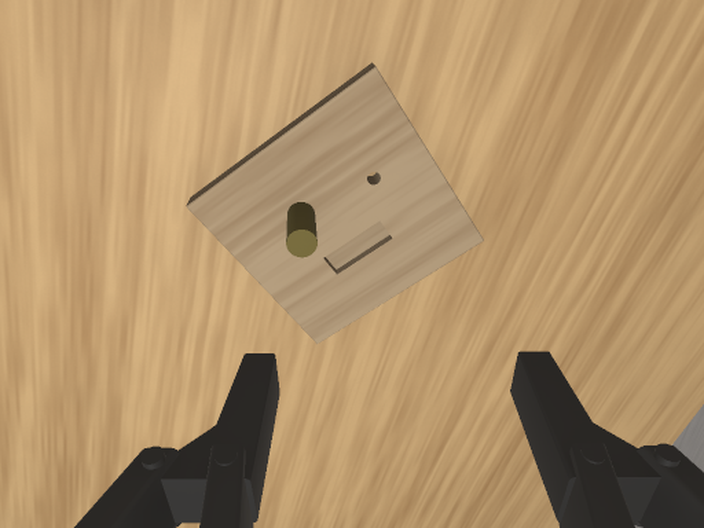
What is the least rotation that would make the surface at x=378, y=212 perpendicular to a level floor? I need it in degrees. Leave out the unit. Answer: 90
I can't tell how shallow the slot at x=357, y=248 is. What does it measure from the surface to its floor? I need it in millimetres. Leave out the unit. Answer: 5
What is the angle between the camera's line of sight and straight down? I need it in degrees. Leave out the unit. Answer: 30
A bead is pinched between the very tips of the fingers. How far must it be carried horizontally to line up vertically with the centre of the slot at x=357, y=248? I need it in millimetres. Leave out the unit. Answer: 15
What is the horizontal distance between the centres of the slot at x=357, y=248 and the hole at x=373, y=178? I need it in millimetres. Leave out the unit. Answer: 34
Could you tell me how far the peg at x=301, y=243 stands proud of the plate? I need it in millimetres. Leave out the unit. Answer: 29
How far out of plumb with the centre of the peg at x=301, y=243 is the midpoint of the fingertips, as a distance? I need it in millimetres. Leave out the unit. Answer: 25
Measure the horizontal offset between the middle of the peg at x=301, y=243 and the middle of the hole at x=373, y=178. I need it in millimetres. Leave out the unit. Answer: 36
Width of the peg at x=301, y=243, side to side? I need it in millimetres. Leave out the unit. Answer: 12
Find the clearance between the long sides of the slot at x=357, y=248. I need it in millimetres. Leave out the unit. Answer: 11
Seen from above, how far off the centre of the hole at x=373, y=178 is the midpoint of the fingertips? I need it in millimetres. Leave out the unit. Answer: 20
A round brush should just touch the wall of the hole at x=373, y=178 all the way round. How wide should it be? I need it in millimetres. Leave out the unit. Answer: 6
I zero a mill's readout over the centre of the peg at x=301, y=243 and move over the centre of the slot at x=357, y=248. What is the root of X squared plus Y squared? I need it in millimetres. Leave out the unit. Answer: 31
